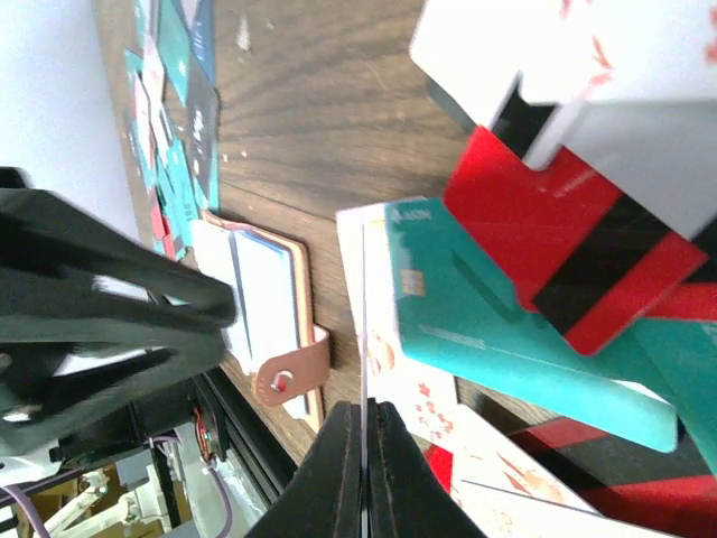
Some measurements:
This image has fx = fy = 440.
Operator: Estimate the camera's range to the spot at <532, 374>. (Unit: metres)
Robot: Roughly 0.109 m
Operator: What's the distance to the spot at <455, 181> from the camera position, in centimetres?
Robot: Roughly 11.4 cm
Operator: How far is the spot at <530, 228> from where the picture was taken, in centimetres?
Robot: Roughly 9.8 cm
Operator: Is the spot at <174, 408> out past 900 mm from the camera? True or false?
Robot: False
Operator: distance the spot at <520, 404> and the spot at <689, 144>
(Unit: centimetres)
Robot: Roughly 7.5 cm
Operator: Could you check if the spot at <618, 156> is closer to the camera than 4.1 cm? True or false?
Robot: False
